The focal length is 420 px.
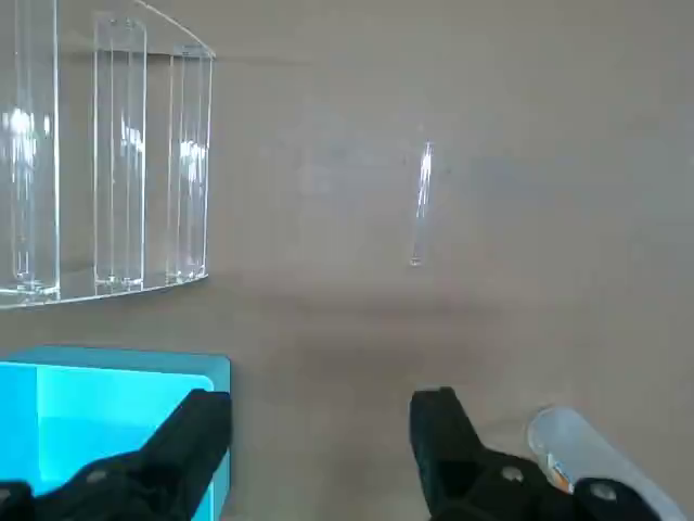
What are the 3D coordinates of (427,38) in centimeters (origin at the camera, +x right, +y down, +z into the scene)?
(10.6, -31.0, 57.0)

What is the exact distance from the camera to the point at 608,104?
1.880 ft

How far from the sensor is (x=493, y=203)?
1.949 ft

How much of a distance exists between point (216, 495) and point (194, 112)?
0.54m

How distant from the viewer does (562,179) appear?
0.59 metres

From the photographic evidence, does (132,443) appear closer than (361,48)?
No

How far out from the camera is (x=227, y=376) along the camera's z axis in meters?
0.62

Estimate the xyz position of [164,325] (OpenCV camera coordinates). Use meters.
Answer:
(-0.280, 0.090, 0.630)

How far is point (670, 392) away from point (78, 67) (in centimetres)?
98.0

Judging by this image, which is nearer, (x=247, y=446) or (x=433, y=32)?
(x=433, y=32)

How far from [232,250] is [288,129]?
19.1 centimetres

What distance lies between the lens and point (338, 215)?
60.2 cm

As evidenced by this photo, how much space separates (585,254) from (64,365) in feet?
2.38

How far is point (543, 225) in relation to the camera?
59.5cm

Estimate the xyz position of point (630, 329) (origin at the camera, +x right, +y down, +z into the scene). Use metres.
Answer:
(0.411, 0.094, 0.609)

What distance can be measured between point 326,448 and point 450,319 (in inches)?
10.84

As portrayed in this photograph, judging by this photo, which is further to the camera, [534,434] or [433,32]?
[534,434]

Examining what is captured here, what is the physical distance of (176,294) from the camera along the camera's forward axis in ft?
2.05

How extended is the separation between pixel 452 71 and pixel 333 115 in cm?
17.5

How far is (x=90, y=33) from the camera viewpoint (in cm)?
58.1

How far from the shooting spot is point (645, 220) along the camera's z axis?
59.0cm
